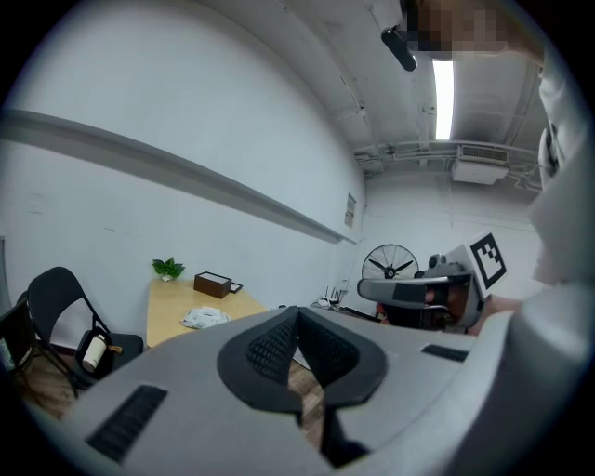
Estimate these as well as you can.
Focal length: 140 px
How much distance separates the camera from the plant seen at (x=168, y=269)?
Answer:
It's 69 centimetres away.
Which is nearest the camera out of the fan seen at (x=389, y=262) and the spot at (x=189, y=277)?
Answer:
the spot at (x=189, y=277)
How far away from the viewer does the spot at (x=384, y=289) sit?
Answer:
Depth: 13 centimetres.
